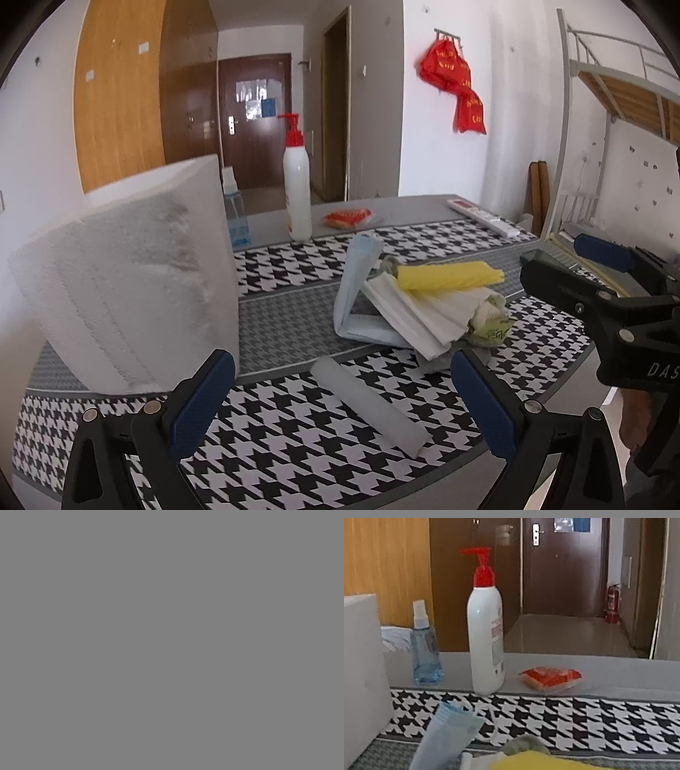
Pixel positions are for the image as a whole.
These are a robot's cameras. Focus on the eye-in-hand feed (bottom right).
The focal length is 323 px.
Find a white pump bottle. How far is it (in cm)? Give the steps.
Position in the image: (485, 634)
Opposite edges: (480, 547), (490, 694)
Span in the image = √((490 − 480)² + (694 − 547)²) = 147 px
True span ≈ 20.0 cm
Distance from the camera = focal length × true span ÷ span in the image = 323 × 20.0 ÷ 147 = 43.9 cm
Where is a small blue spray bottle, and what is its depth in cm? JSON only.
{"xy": [426, 653], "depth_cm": 46.6}
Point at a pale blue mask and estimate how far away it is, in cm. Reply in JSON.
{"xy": [442, 760], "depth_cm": 26.4}
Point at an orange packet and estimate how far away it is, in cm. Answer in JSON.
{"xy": [550, 679], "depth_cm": 45.0}
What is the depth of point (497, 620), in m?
0.419
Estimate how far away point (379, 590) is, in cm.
144.9
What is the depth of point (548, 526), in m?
3.464
